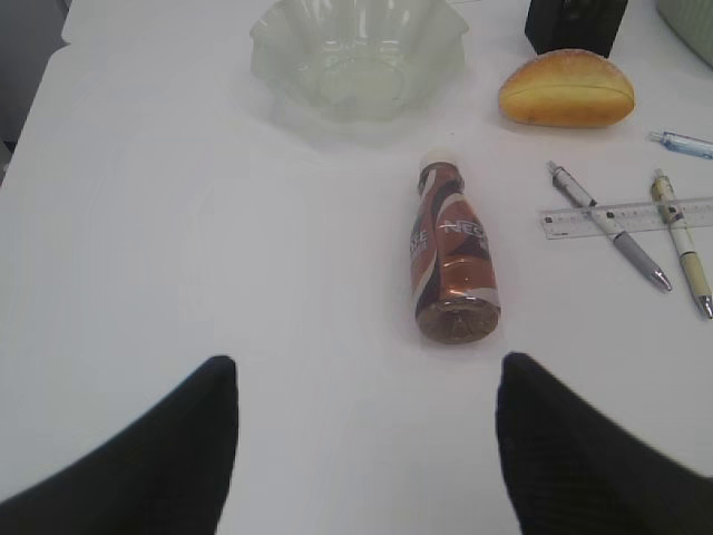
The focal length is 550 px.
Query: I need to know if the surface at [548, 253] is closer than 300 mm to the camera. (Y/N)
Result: N
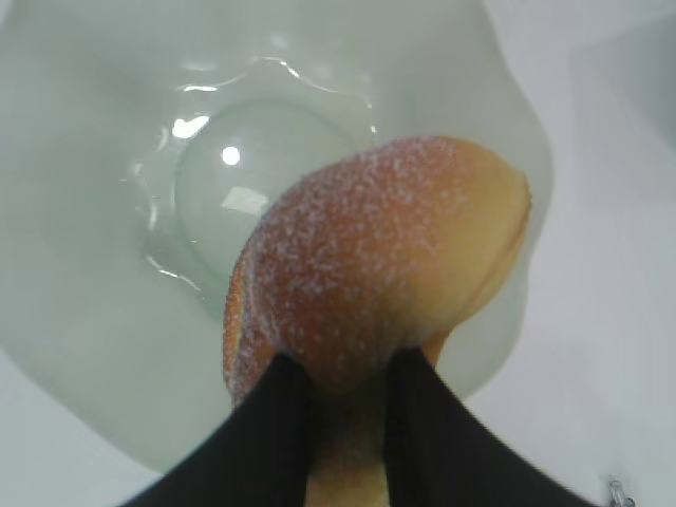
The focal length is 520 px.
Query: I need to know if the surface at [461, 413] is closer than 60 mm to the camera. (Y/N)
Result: N
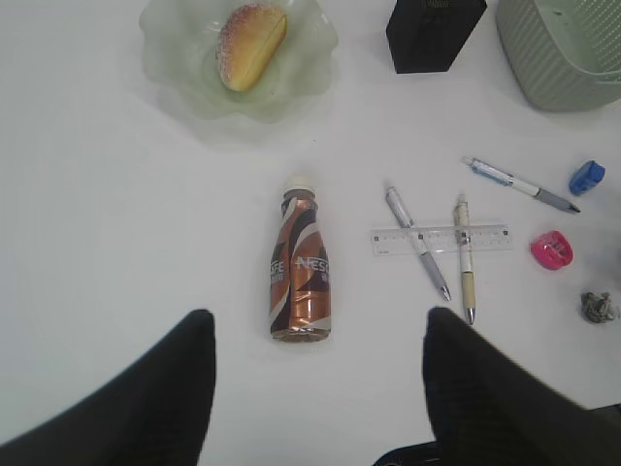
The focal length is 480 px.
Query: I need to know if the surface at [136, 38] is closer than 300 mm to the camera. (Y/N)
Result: N
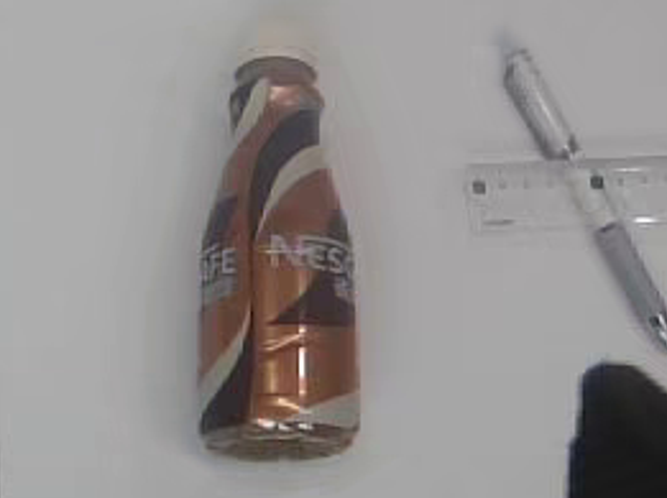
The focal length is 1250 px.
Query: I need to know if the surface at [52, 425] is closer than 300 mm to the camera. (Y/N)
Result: N
